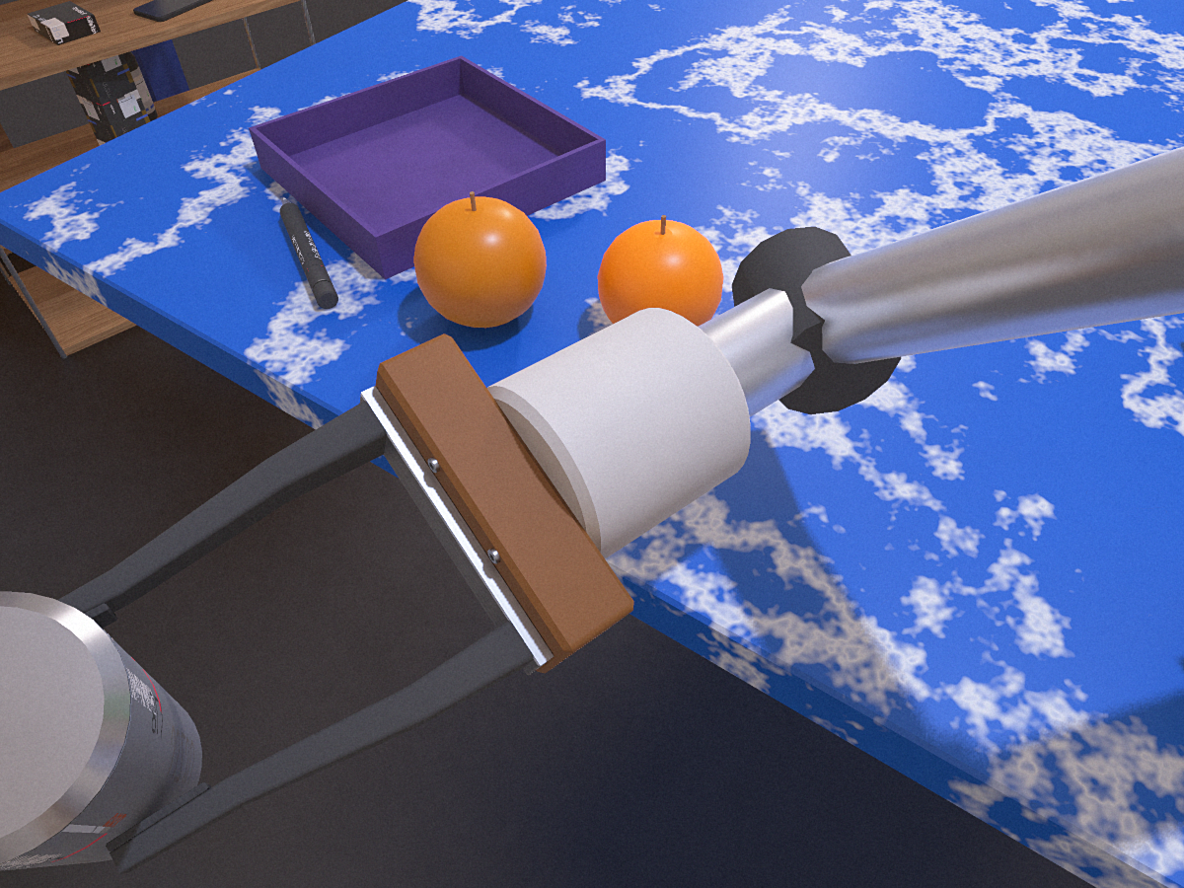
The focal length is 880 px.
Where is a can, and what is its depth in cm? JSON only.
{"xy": [80, 737], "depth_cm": 17.2}
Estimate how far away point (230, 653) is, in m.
1.18
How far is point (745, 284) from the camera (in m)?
0.36
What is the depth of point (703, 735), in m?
1.10
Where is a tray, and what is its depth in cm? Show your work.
Location: (424, 156)
Edges: (305, 207), (567, 117)
Size in pixels = √((567 - 305)² + (207 - 117)²) = 277 px
Physical size ≈ 18.8 cm
Depth = focal length · physical size / size in pixels = 880 · 18.8 / 277 = 59.7 cm
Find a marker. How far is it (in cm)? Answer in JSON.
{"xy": [308, 256], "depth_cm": 52.8}
